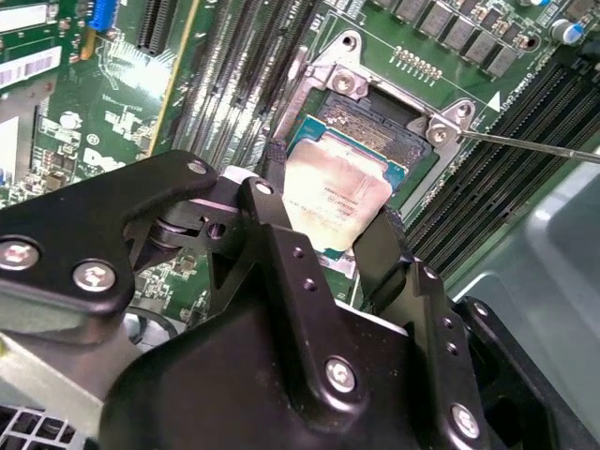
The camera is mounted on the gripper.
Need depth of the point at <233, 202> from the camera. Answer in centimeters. Approx. 10.8 cm.
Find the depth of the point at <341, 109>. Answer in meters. Approx. 0.154 m.
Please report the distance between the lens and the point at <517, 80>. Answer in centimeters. Approx. 14.8 cm.
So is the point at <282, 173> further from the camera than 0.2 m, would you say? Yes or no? No.
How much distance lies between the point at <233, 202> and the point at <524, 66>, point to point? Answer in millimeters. Approx. 127 mm.
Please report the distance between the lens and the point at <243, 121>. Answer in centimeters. Approx. 15.9 cm.
